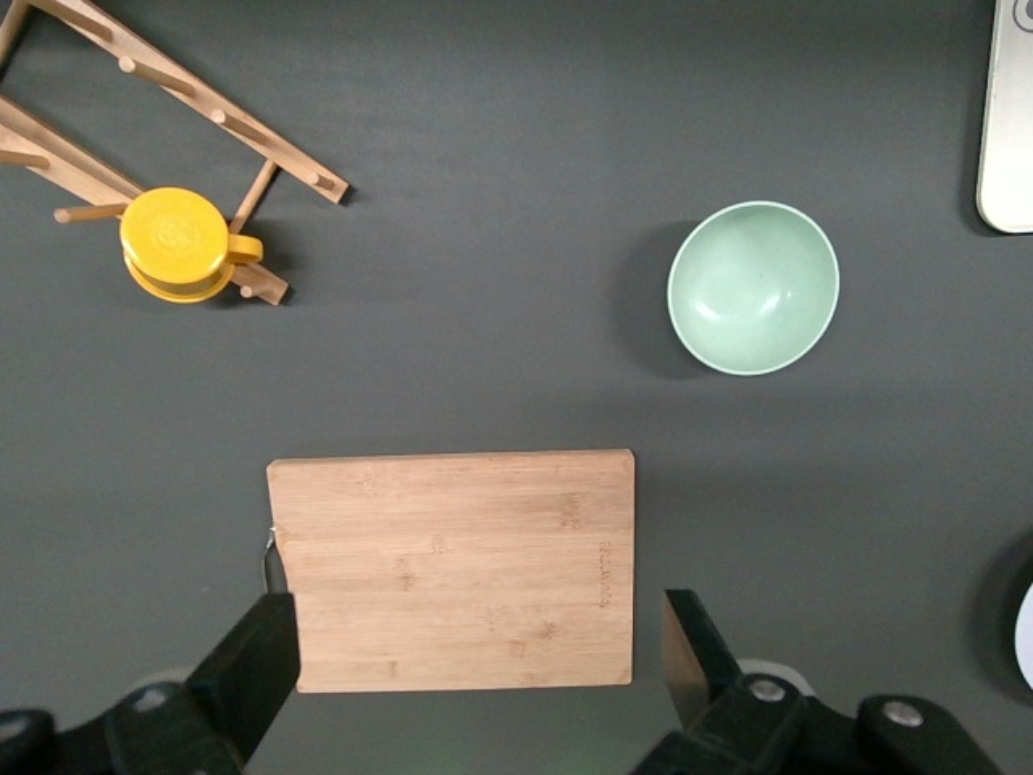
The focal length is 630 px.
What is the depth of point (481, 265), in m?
0.54
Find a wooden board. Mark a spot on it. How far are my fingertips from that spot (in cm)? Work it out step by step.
Where the fingertips would meet: at (482, 631), depth ~ 16.4 cm
Wooden board: at (446, 572), depth ~ 58.5 cm
Ahead = object depth - fingertip depth = 58.5 - 16.4 = 42.1 cm
Right of the fingertips ~ -6.0 cm
Down from the fingertips ~ 10.4 cm
Total distance = sqrt(ahead**2 + right**2 + down**2) = sqrt(42.1**2 + (-6.0)**2 + 10.4**2) = 43.8 cm
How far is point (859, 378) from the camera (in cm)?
55.9
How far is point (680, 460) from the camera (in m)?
0.57
